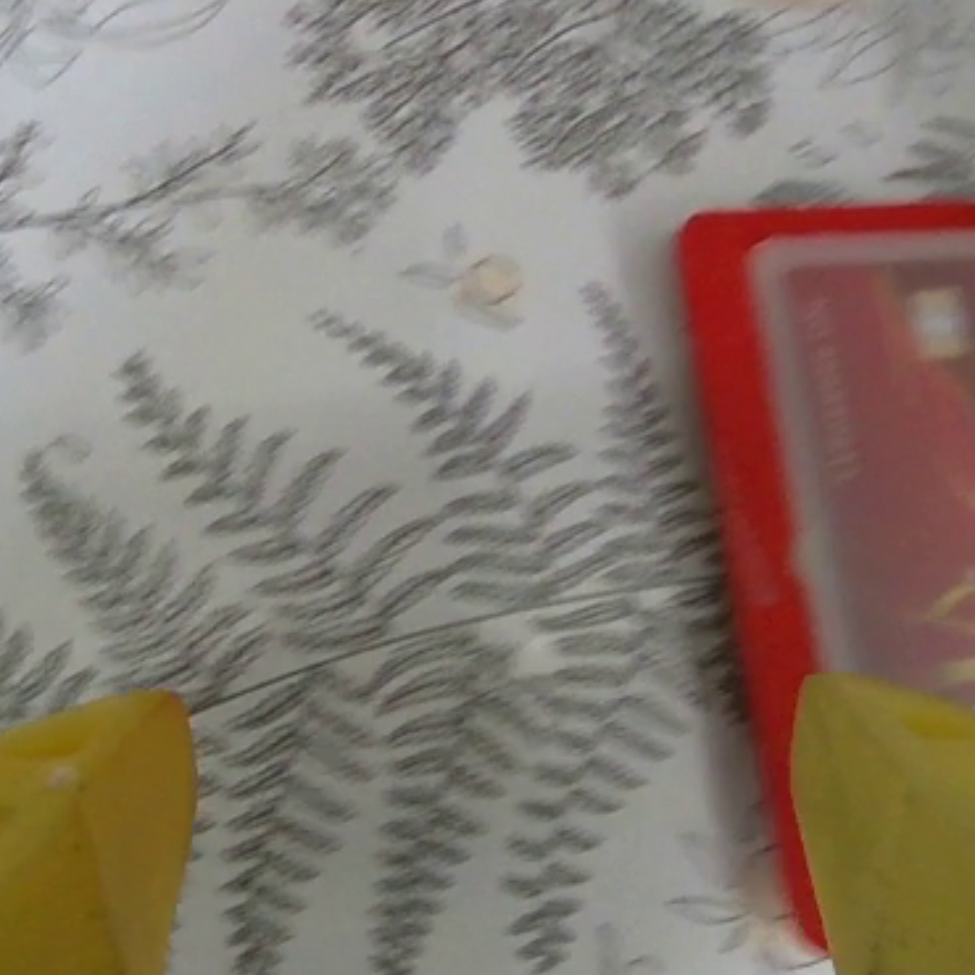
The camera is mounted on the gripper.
I'm aiming for the red cover near x=733, y=357: left or right from here?
[A] left
[B] right
[B] right

How far does the TCP still need to travel forward to reach the level of the red cover near x=733, y=357?
[A] 2.8 inches
[B] 5.3 inches
[A] 2.8 inches

